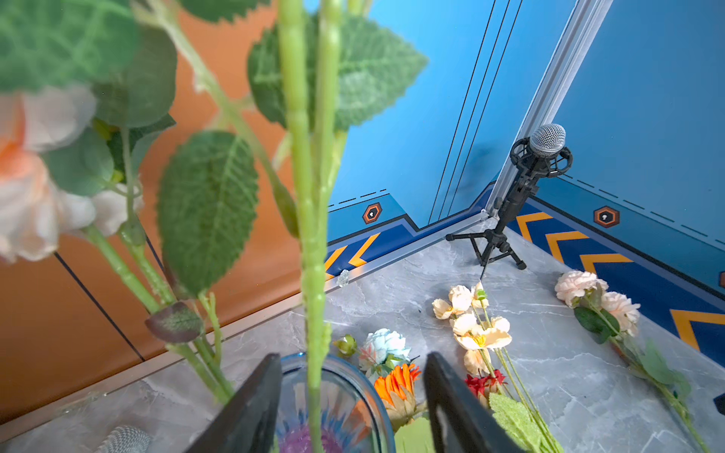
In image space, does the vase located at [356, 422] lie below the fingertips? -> Yes.
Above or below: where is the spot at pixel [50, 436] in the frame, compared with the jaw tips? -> Below.
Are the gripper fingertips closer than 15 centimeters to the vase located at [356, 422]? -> Yes.
